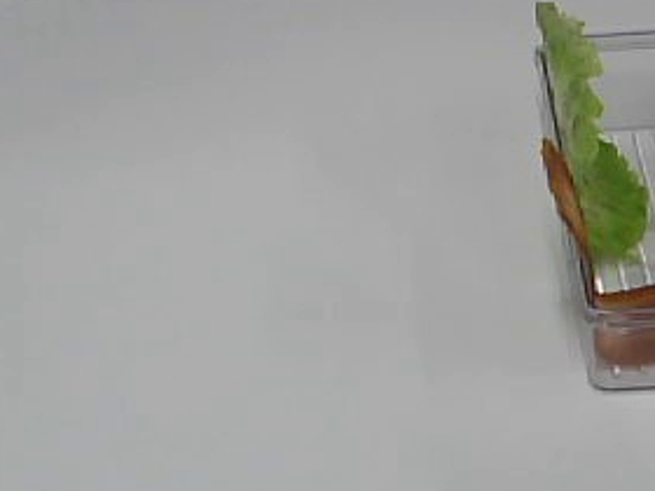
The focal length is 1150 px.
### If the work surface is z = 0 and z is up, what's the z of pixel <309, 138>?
Approx. 0.0 cm.

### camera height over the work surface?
Approx. 35.5 cm.

